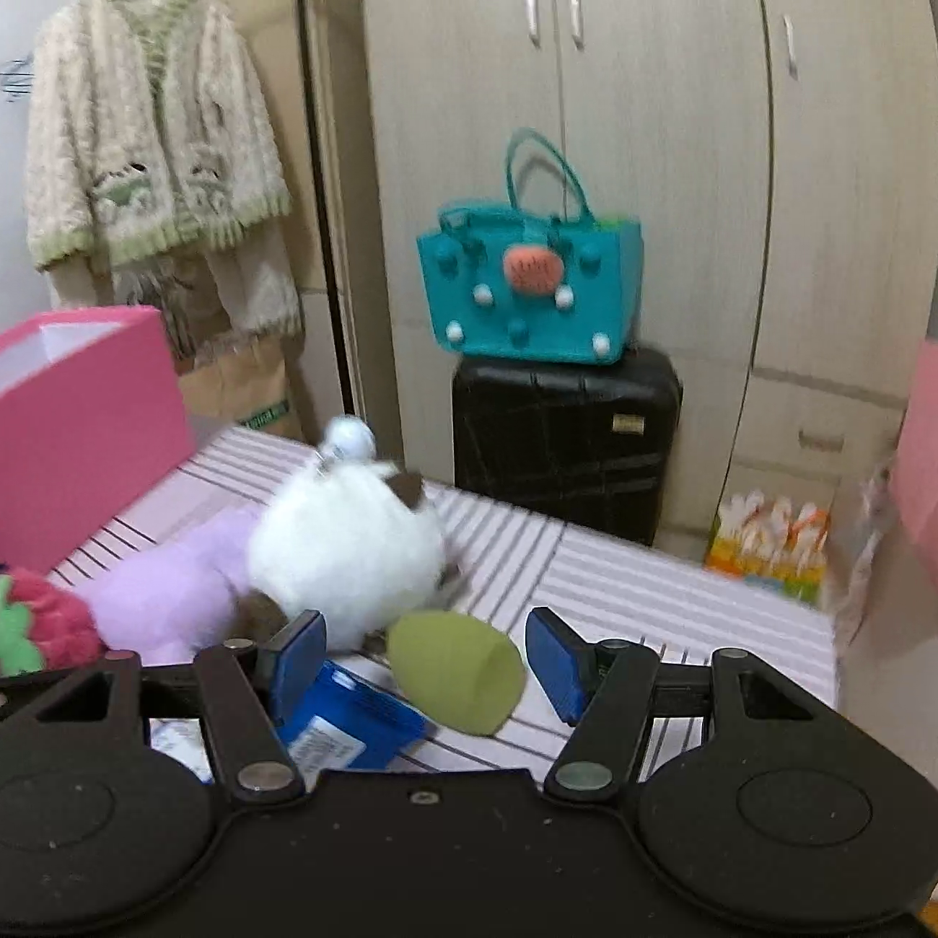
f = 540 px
**Question:** Could you tell me whether the olive-green sponge would fit into a gap 10 centimetres wide?
**Answer:** Yes.

**Question:** Determine whether the teal felt bag or the olive-green sponge is closer to the camera. Tell me briefly.
**Answer:** Going with the olive-green sponge.

**Question:** Could you work out the distance between the teal felt bag at pixel column 513, row 281 and the olive-green sponge at pixel column 453, row 666 (centimeters)? Tell me briefly.
**Answer:** Roughly 64.6 centimetres in a straight line.

